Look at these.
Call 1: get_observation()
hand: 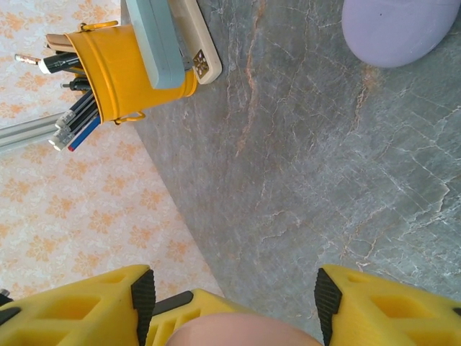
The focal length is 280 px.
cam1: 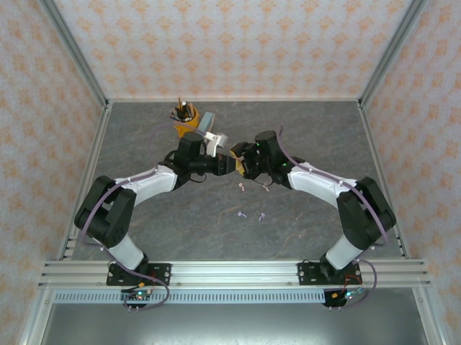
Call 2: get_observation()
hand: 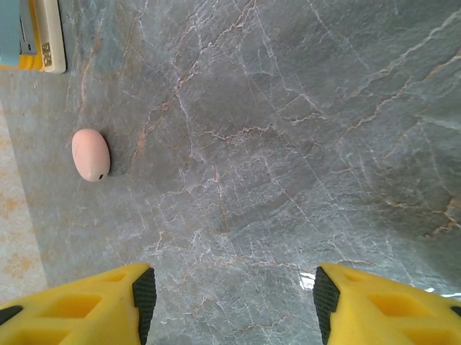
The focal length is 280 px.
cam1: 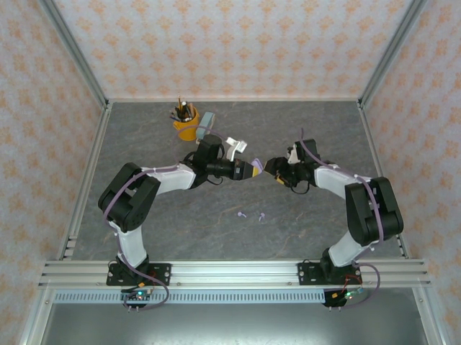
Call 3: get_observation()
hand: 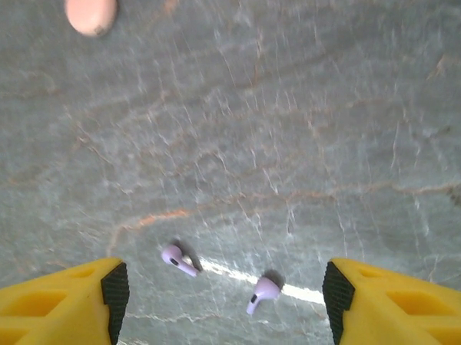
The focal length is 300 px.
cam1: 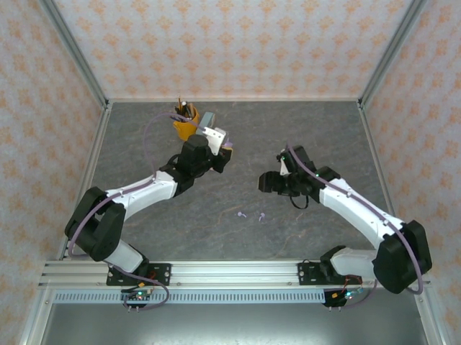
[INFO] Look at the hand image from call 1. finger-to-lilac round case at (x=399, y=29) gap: 125 mm
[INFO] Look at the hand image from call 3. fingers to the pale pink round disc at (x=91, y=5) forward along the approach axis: 212 mm
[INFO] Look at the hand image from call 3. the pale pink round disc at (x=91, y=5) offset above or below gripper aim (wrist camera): up: 79 mm
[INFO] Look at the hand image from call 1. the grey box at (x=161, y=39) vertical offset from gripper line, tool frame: up: 69 mm
